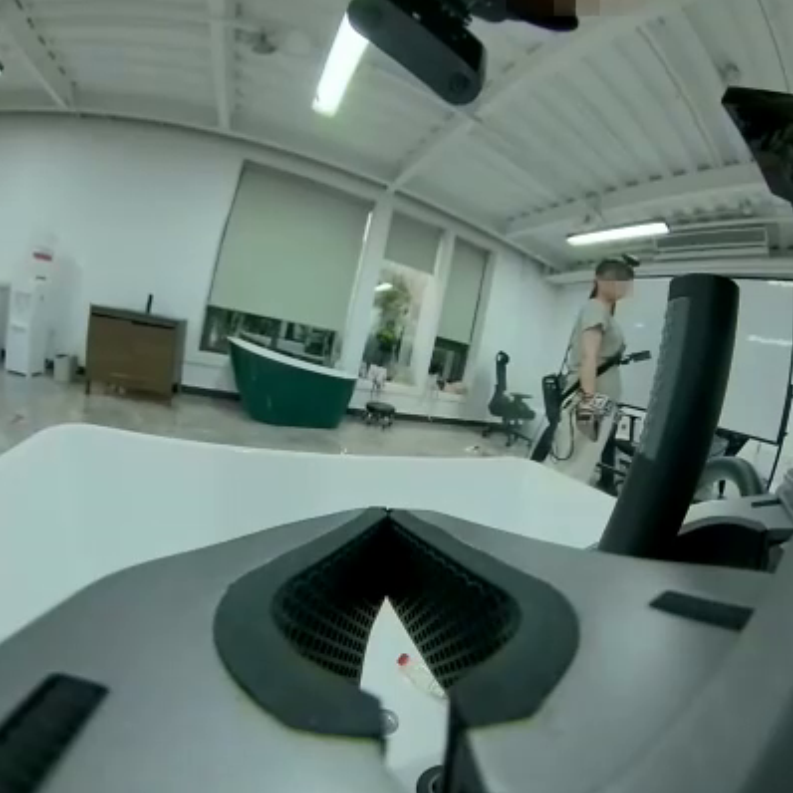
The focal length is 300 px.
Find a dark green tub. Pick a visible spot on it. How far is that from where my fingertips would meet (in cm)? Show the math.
Where the fingertips would meet: pixel (399, 499), depth ≈ 11.0 cm
Dark green tub: pixel (289, 389), depth ≈ 246.7 cm
Forward = object depth − fingertip depth = 246.7 − 11.0 = 235.7 cm
Right of the fingertips ≈ -75.6 cm
Down from the fingertips ≈ 18.0 cm
Distance = √(forward² + right² + down²) = √(235.7² + (-75.6)² + 18.0²) = 248.2 cm
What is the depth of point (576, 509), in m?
0.741
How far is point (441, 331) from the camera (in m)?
3.868
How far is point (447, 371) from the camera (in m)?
4.013
